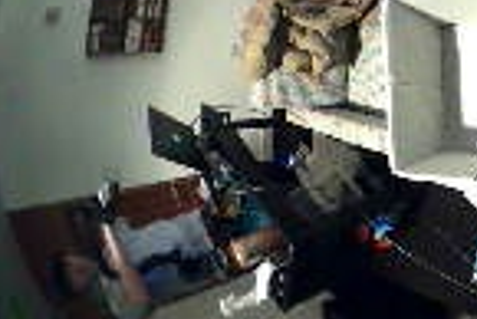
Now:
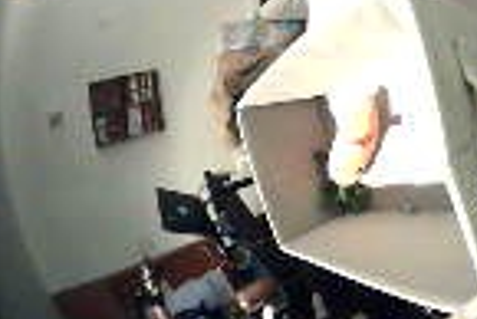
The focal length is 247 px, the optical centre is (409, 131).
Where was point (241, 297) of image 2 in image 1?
[237, 247]
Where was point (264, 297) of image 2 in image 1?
[266, 250]
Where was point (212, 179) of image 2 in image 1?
[209, 113]
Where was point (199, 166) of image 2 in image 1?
[194, 97]
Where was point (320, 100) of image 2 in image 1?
[444, 30]
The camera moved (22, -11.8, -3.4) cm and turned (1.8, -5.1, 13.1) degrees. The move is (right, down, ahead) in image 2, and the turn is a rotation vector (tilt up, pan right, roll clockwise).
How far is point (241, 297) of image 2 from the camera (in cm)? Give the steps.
Same point in image 1: (237, 247)
Lens distortion: too large to triangulate
Depth ≈ 62.9 cm
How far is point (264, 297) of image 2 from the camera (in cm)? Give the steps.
Same point in image 1: (266, 250)
Lens distortion: too large to triangulate
Depth ≈ 66.8 cm
